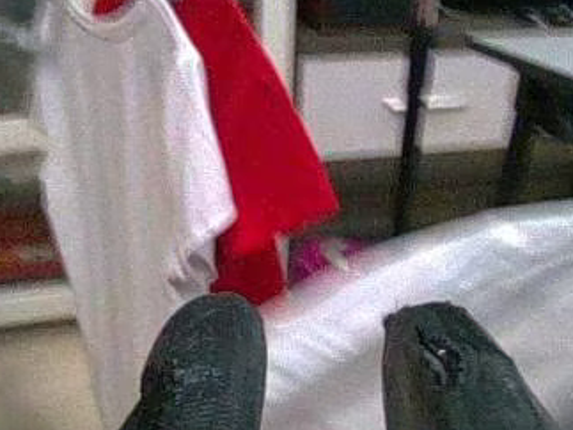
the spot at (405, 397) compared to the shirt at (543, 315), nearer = spot at (405, 397)
